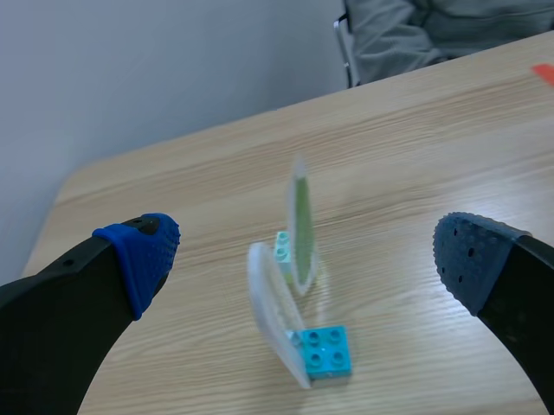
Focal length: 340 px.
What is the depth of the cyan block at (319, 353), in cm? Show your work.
True size: about 3.6 cm
Edges: (317, 328), (322, 378)
Size in pixels = sqrt((322 - 317)^2 + (378 - 328)^2) = 50 px
Depth = focal length * true size / size in pixels = 340 * 3.6 / 50 = 24.5 cm
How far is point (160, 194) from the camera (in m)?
0.449
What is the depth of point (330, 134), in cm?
43.2
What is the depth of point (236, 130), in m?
0.491
